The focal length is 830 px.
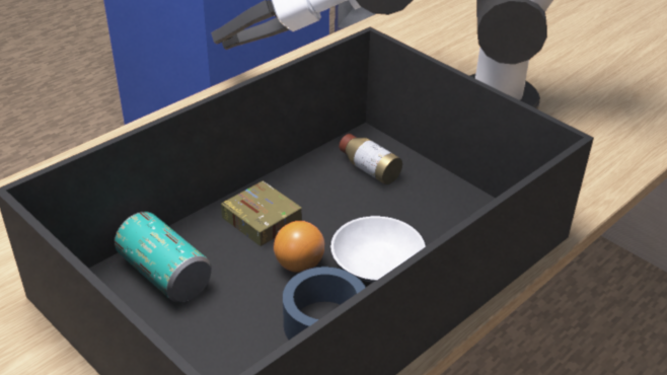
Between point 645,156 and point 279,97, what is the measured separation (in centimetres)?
59.3

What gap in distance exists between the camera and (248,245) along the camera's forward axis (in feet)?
3.699

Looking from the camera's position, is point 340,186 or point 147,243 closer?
point 147,243

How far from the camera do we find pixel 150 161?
3.535 feet

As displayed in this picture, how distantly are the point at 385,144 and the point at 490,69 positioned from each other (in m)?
0.209

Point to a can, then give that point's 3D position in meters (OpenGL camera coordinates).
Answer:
(163, 256), at (-0.205, -0.084, -1.017)

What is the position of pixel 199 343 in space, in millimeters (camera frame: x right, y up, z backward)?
(-159, -184, -991)

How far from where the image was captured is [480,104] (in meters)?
1.161

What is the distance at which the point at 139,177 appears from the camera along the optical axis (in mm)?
1077

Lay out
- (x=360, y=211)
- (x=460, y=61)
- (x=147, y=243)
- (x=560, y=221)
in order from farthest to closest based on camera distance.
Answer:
(x=460, y=61) > (x=360, y=211) > (x=560, y=221) > (x=147, y=243)

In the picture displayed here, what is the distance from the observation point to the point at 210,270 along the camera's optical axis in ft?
3.415

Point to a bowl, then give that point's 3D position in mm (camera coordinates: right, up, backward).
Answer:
(374, 246), at (55, -80, -1124)

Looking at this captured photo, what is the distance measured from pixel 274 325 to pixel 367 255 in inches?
6.67

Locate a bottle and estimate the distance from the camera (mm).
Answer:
(372, 158), 1225 mm

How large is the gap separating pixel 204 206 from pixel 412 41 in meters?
0.615

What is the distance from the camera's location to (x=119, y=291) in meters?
1.057

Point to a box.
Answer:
(261,212)

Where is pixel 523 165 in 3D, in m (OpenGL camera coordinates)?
(0.264, 0.030, -1.150)

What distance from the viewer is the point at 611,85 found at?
1488 millimetres

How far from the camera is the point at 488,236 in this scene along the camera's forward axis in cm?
96.2

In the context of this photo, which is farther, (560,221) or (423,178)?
(423,178)
